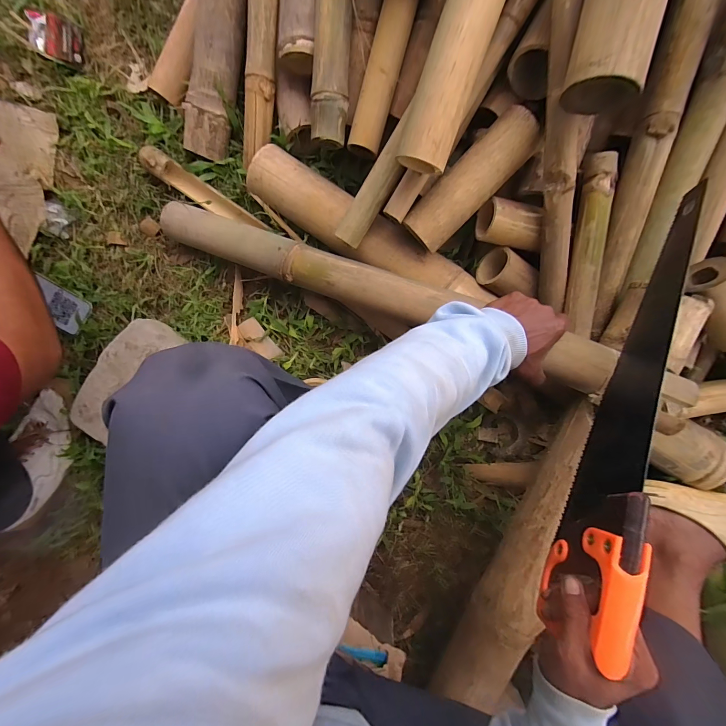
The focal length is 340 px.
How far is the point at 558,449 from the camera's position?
46.9 cm

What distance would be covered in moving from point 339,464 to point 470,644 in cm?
53.0

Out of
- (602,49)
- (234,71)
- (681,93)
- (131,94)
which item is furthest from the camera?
(131,94)

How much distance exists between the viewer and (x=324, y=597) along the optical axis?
0.138 m

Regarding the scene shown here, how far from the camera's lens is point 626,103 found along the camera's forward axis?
46.3cm

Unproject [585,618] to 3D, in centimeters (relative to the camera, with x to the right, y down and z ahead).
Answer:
(19.3, 22.1, 29.4)

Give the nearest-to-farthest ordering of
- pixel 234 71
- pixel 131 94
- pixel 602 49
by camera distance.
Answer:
pixel 602 49 → pixel 234 71 → pixel 131 94

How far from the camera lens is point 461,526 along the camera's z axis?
0.606 meters

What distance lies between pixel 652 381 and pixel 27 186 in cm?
100.5

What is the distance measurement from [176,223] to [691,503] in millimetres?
913

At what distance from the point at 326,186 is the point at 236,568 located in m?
0.525

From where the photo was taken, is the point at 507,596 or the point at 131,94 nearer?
the point at 507,596

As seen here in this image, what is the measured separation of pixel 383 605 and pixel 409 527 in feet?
0.458

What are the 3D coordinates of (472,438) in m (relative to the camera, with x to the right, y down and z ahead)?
(0.193, 0.133, 0.600)

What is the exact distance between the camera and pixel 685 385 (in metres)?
0.392

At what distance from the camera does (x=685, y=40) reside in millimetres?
373

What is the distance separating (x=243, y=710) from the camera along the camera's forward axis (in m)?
0.105

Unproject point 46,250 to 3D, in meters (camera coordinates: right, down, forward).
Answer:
(-0.586, -0.208, 0.629)

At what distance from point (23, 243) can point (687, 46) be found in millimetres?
1019

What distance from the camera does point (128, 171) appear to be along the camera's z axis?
0.599 meters

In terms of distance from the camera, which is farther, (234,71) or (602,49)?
(234,71)

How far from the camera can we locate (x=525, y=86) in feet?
1.465

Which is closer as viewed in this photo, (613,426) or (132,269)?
(613,426)
